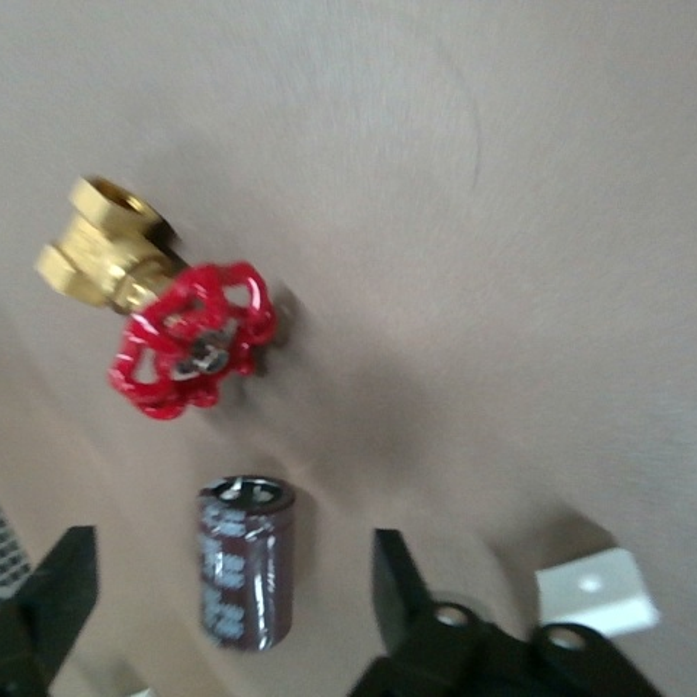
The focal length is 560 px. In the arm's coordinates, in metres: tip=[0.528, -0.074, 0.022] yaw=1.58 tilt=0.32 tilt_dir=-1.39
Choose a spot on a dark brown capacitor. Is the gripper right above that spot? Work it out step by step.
Dark brown capacitor: pixel (246, 511)
Where the gripper would land: (233, 567)
Offset right in the image ≈ 0.003 m
Offset up in the image ≈ 0.017 m
Image right, in the arm's axes = (cos(yaw), sin(yaw)) = (cos(1.58), sin(1.58)) = (-0.009, 1.000)
Image up, in the arm's axes = (-sin(yaw), cos(yaw)) = (-1.000, -0.009)
Move = offset right · image right + offset up · image up = 0.003 · (-0.009, 1.000) + 0.017 · (-1.000, -0.009) = (-0.017, 0.003) m
New position = tip + move = (0.528, -0.074) + (-0.017, 0.003) = (0.511, -0.071) m
Distance to move = √((-0.017)² + 0.003²) = 0.017 m
Lined up (within 0.02 m)? 0.017 < 0.02, so yes
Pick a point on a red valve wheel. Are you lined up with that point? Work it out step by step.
Red valve wheel: pixel (201, 334)
Where the gripper would land: (233, 567)
Offset right in the image ≈ -0.003 m
Offset up in the image ≈ 0.070 m
Image right, in the arm's axes = (cos(yaw), sin(yaw)) = (cos(1.58), sin(1.58)) = (-0.009, 1.000)
Image up, in the arm's axes = (-sin(yaw), cos(yaw)) = (-1.000, -0.009)
Move = offset right · image right + offset up · image up = -0.003 · (-0.009, 1.000) + 0.070 · (-1.000, -0.009) = (-0.070, -0.004) m
New position = tip + move = (0.528, -0.074) + (-0.070, -0.004) = (0.458, -0.078) m
Distance to move = √((-0.070)² + (-0.004)²) = 0.070 m
Lined up (within 0.02 m)? 0.070 ≥ 0.02, so no
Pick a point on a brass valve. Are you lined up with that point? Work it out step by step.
Brass valve: pixel (105, 262)
Where the gripper would land: (233, 567)
Offset right in the image ≈ -0.039 m
Offset up in the image ≈ 0.089 m
Image right, in the arm's axes = (cos(yaw), sin(yaw)) = (cos(1.58), sin(1.58)) = (-0.009, 1.000)
Image up, in the arm's axes = (-sin(yaw), cos(yaw)) = (-1.000, -0.009)
Move = offset right · image right + offset up · image up = -0.039 · (-0.009, 1.000) + 0.089 · (-1.000, -0.009) = (-0.089, -0.040) m
New position = tip + move = (0.528, -0.074) + (-0.089, -0.040) = (0.439, -0.114) m
Distance to move = √((-0.089)² + (-0.040)²) = 0.098 m
Lined up (within 0.02 m)? 0.098 ≥ 0.02, so no
